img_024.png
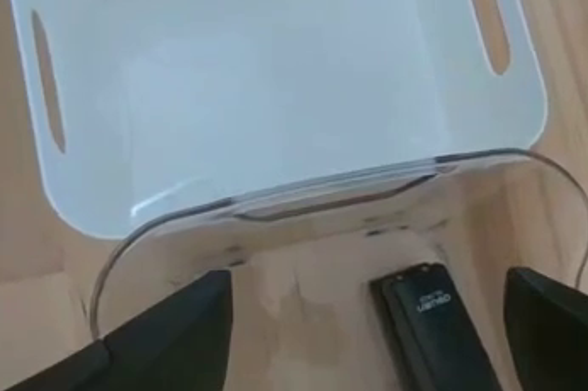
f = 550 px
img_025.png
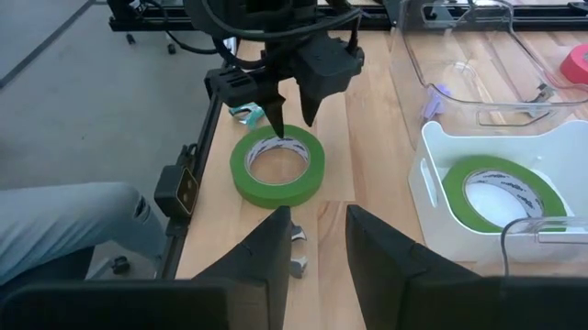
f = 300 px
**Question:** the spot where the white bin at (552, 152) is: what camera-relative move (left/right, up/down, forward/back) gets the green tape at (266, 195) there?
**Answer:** Right: 34 cm / up: 5 cm / forward: 1 cm

